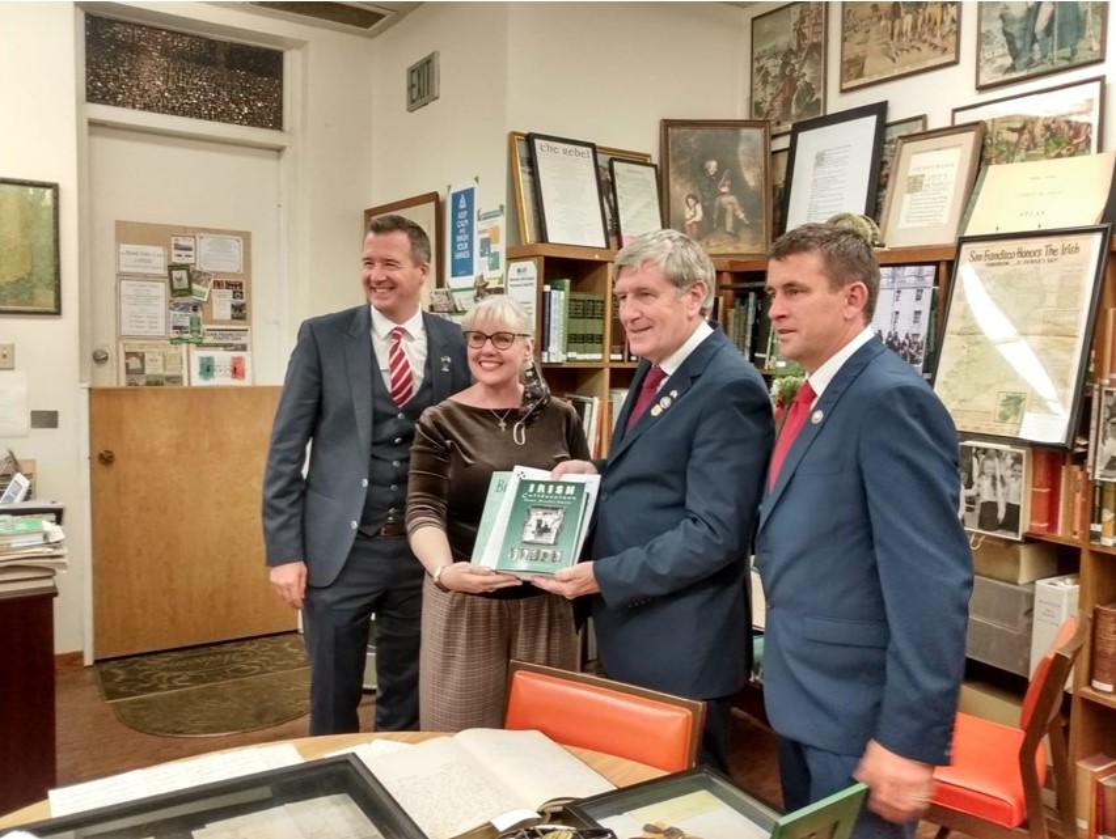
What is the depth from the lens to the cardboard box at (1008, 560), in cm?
278.1
